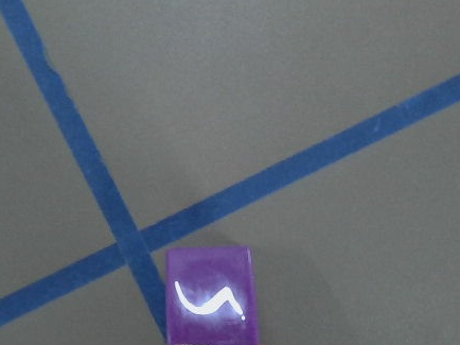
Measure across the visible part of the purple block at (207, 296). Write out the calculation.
Physical span ≈ 3.1 cm
Edge pixels: (167, 298), (255, 295)
Span in the image = √((255 - 167)² + (298 - 295)²) = 88 px
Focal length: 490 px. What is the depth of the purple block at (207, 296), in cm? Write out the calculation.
Depth = focal length · physical span / span in the image = 490 · 3.1 / 88 = 17.3 cm
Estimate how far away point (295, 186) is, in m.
0.197
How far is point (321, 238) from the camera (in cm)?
19.6
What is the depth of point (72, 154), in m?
0.200
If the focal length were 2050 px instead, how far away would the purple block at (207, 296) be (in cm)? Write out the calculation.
Depth = focal length · physical span / span in the image = 2050 · 3.1 / 88 = 72.2 cm
